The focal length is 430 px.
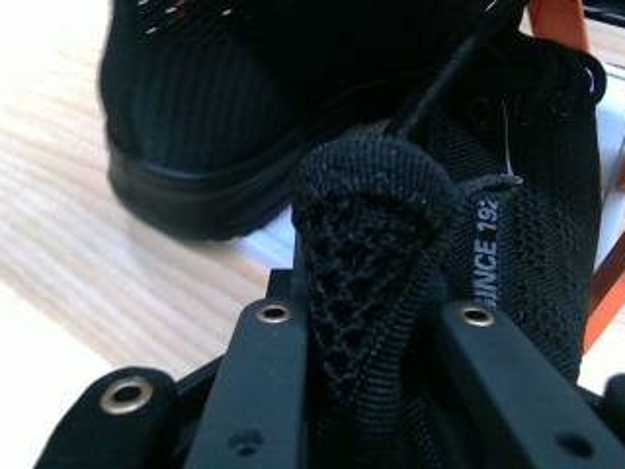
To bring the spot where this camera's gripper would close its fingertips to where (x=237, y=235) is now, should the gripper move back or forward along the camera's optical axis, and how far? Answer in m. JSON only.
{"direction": "forward", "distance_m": 0.083}

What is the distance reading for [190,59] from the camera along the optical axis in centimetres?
15.0

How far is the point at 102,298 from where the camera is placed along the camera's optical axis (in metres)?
0.194

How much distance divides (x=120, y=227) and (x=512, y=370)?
203mm

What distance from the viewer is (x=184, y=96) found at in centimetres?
15.5

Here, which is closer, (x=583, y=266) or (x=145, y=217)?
(x=583, y=266)

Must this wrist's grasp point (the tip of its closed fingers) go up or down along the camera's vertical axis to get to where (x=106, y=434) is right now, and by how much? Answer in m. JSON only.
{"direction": "down", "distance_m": 0.017}

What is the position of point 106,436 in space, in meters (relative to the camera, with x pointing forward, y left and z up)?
(0.053, 0.026, -0.026)

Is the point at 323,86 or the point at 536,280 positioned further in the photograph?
the point at 323,86

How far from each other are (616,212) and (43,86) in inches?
13.99

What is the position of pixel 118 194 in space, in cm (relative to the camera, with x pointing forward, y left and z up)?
(19.1, 8.8, 1.8)

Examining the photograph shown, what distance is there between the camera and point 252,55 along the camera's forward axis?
161 millimetres

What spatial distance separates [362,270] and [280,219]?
0.136m

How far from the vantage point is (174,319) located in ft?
0.619

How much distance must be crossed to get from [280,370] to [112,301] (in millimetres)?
156

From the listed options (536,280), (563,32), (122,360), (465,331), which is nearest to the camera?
(465,331)

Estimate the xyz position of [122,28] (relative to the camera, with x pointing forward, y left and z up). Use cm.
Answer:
(13.7, 6.2, 6.7)

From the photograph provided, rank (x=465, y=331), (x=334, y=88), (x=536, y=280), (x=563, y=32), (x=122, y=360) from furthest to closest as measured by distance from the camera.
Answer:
(x=563, y=32) > (x=334, y=88) > (x=122, y=360) > (x=536, y=280) > (x=465, y=331)

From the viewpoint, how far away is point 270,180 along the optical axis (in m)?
0.192

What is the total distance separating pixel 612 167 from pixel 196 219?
0.758 ft

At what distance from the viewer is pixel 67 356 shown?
178 mm

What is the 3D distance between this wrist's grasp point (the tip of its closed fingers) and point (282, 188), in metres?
0.096

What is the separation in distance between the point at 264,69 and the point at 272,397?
13.9cm

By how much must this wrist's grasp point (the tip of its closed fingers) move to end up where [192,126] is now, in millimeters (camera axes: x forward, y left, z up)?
(49, 55, 50)

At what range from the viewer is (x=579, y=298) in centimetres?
11.5

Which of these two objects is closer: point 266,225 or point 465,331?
point 465,331

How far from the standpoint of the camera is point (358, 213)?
0.259 feet
